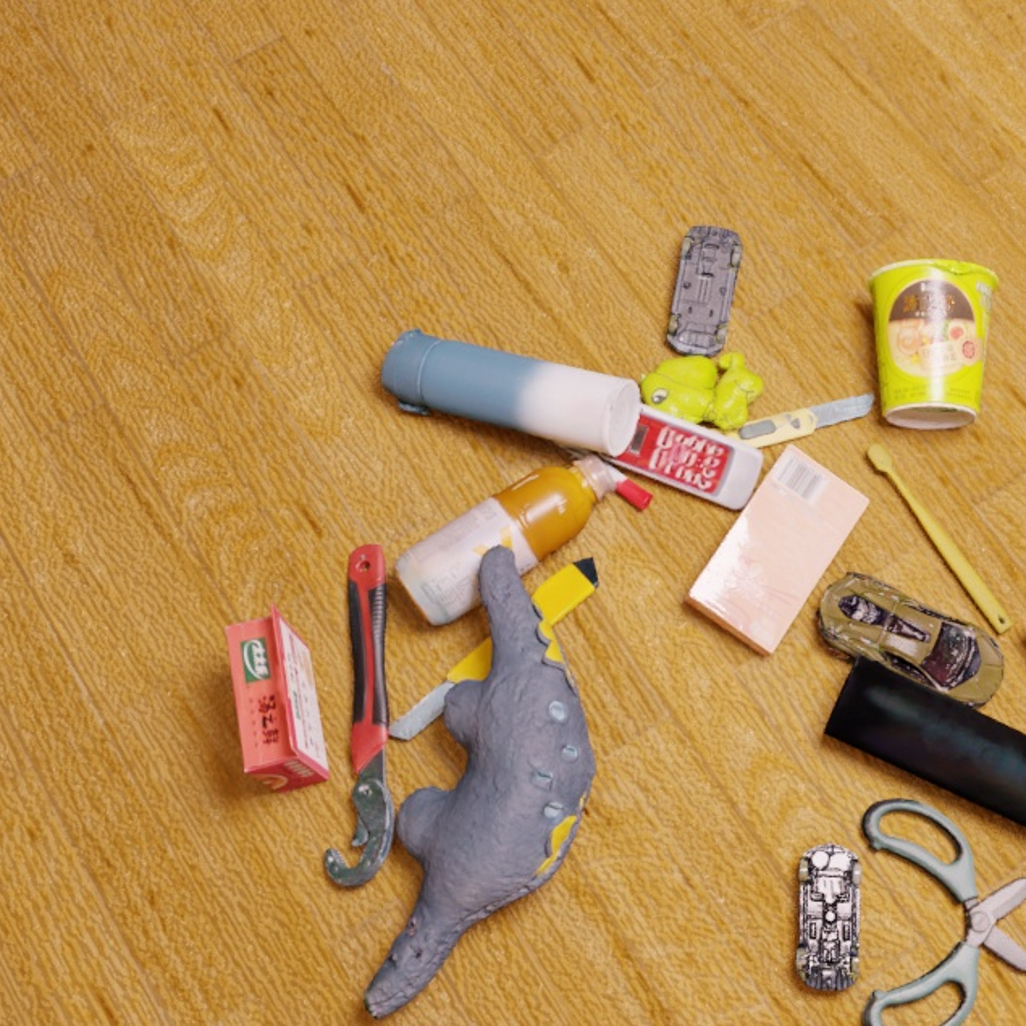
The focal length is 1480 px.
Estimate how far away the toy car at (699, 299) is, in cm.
130.4
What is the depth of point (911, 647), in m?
1.168
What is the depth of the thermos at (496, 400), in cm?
123.2
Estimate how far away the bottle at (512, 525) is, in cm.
120.2
